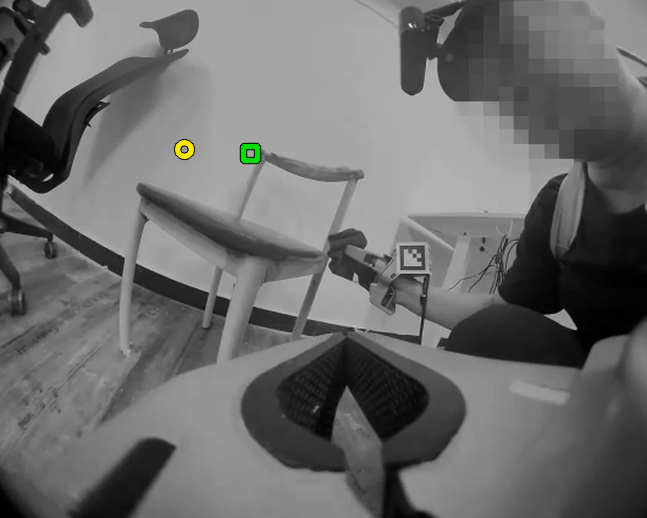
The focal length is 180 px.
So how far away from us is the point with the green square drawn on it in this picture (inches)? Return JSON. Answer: {"estimate_in": 26.6}
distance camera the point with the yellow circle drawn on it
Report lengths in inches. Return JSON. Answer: {"estimate_in": 23.3}
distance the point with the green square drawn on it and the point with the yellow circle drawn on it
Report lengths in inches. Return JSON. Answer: {"estimate_in": 11.1}
